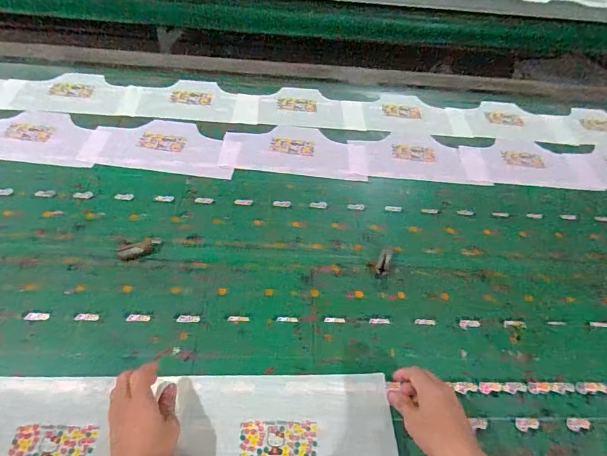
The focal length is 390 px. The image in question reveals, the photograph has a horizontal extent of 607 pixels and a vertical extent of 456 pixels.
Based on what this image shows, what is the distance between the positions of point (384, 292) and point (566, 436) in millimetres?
316

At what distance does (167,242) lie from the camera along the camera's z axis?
70.5cm

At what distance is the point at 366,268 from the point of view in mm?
709

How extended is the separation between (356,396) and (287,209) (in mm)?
362

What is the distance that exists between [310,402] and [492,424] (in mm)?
256

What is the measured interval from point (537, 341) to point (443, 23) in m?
1.25

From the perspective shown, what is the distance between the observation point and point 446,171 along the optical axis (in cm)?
88.6

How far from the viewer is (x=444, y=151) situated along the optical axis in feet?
3.02

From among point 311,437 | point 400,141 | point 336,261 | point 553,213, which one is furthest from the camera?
point 400,141

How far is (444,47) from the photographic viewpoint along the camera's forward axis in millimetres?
1472

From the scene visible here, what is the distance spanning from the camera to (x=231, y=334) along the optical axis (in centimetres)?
60.9

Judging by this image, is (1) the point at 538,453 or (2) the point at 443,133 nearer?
(1) the point at 538,453

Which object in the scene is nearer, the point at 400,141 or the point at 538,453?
the point at 538,453

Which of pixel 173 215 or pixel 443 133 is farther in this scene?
pixel 443 133

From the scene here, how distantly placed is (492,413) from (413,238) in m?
0.32

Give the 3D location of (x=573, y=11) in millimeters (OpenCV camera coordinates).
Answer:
(996, -800, 1462)

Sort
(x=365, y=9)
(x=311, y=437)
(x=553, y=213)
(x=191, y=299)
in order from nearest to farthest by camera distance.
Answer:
(x=311, y=437), (x=191, y=299), (x=553, y=213), (x=365, y=9)

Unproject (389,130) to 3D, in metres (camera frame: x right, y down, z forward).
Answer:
(0.205, -0.230, 0.938)

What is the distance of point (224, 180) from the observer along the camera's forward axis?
80.5cm

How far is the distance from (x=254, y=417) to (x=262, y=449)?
40 millimetres

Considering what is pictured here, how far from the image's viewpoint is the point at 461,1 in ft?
4.85

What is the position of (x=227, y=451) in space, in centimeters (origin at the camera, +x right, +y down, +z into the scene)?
(-9.8, 28.5, 50.4)

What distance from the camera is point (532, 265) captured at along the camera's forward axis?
737 mm
